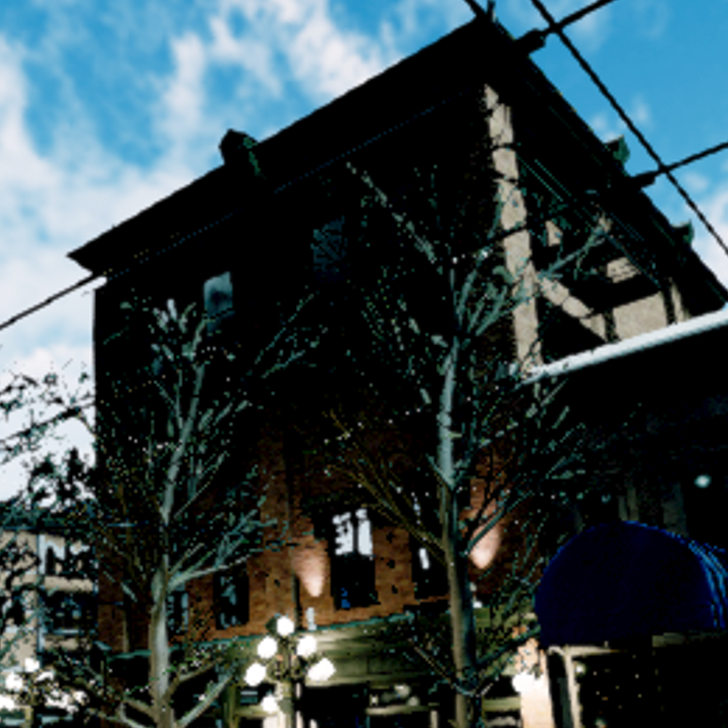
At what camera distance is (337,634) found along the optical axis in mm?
15699

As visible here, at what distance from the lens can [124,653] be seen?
61.9 feet

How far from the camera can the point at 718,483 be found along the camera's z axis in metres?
13.2

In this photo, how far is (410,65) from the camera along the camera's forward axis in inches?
695

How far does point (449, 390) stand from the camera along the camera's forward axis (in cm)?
1235

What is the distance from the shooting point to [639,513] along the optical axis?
1356 cm

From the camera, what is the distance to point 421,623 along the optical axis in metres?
14.8
